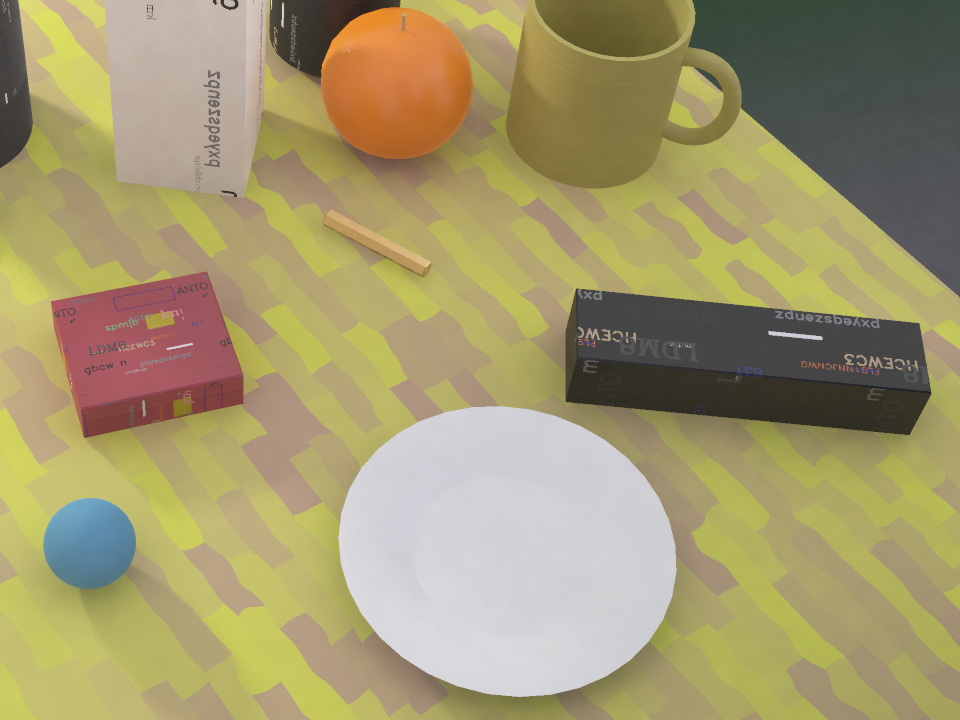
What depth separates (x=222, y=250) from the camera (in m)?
0.885

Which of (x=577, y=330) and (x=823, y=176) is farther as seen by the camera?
(x=823, y=176)

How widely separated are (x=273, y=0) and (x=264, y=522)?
1.066 ft

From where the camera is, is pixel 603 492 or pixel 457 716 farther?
pixel 603 492

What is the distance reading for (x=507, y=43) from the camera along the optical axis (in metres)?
1.013

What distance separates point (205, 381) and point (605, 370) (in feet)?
0.634

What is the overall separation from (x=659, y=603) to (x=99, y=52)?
1.508 ft

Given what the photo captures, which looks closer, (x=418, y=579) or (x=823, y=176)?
(x=418, y=579)

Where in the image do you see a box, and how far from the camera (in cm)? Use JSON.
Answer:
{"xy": [147, 353], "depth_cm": 80.8}

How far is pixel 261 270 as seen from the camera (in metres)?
0.880

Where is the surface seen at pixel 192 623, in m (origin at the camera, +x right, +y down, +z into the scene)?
(-0.127, 0.116, 0.748)

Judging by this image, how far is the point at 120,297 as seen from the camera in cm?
82.7

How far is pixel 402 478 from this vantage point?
796 mm

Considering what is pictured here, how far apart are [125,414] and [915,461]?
15.38 inches

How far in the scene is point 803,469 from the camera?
0.841m

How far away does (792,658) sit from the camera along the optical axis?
77.3cm

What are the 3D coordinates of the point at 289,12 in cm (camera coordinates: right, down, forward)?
(-10.6, -19.3, 94.2)

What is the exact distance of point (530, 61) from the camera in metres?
0.906
